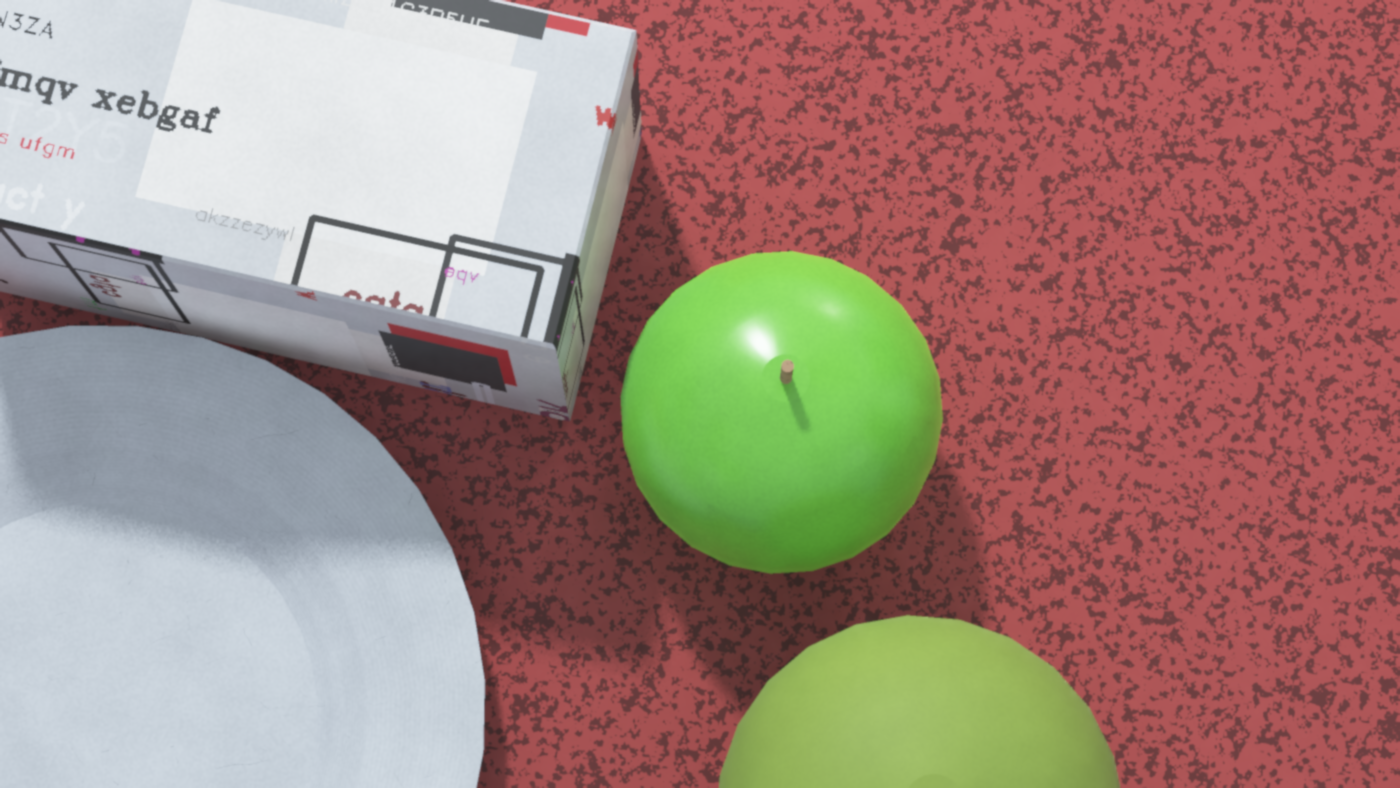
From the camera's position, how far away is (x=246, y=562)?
1.988 ft

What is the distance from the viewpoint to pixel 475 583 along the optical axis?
23.98 inches

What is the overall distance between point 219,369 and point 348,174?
6.7 centimetres

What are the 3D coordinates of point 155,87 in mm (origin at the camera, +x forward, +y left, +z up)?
(563, 109, 62)

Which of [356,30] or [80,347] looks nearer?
[356,30]

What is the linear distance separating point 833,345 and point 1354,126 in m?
0.151

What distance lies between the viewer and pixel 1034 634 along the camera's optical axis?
23.89 inches

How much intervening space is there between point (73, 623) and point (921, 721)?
0.628 ft

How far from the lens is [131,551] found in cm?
60.6

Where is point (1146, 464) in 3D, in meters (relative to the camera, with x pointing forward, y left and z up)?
(0.615, -0.098, -0.015)

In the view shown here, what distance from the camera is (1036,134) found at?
63.3 centimetres

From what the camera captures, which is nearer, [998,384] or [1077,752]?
[1077,752]

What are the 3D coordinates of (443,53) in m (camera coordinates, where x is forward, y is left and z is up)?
(0.565, 0.052, 0.069)

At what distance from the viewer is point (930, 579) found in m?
0.610

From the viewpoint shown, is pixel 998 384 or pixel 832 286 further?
pixel 998 384

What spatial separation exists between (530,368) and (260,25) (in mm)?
88

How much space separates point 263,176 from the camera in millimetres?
559

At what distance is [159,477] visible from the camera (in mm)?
607

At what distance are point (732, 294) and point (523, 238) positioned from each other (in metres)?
0.044

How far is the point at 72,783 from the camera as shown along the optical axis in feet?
1.952

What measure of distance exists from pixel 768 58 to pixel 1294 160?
12.1 cm
